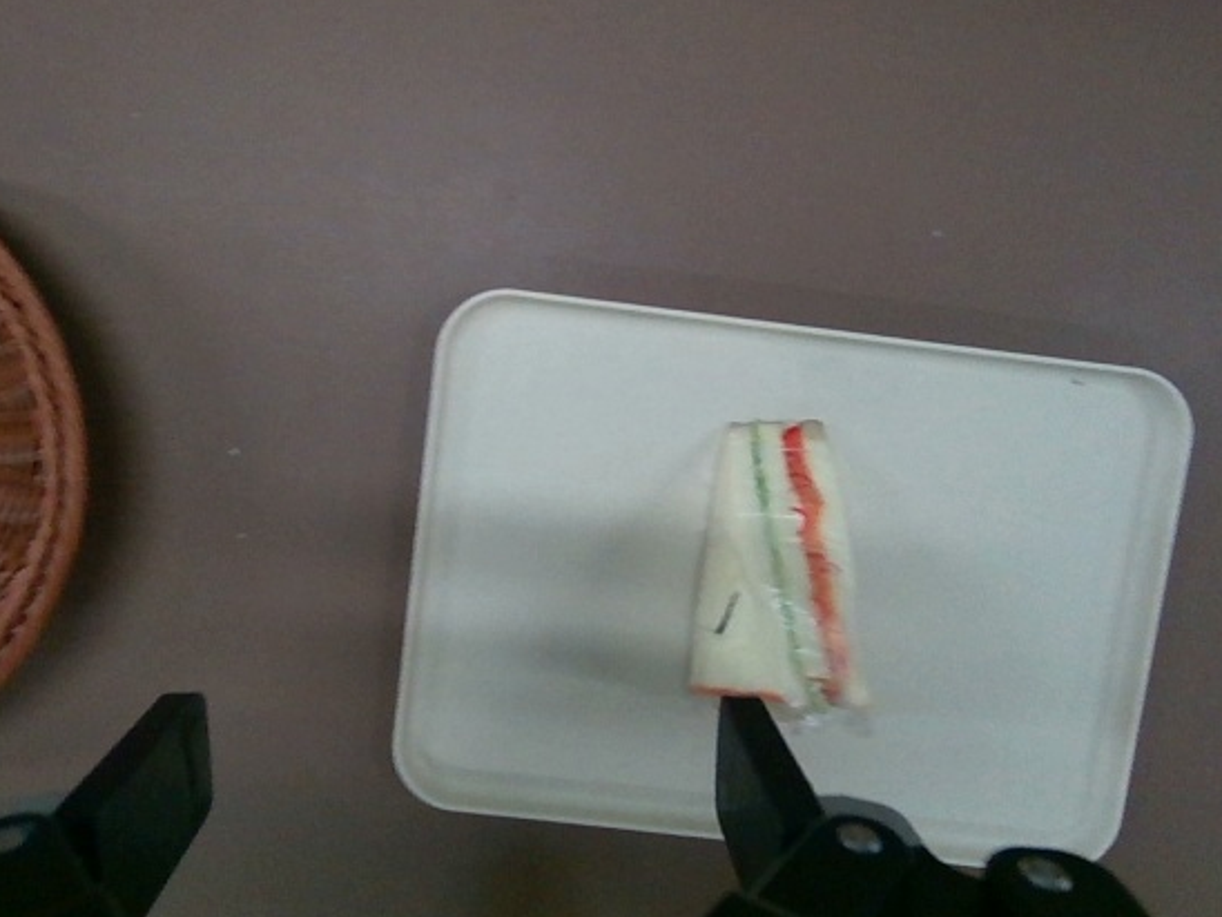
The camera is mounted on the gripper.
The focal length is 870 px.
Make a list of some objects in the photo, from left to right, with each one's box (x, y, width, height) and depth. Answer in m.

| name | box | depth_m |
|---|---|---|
| white tray | [395, 292, 796, 571] | 0.441 |
| wrapped sandwich | [691, 422, 176, 292] | 0.402 |

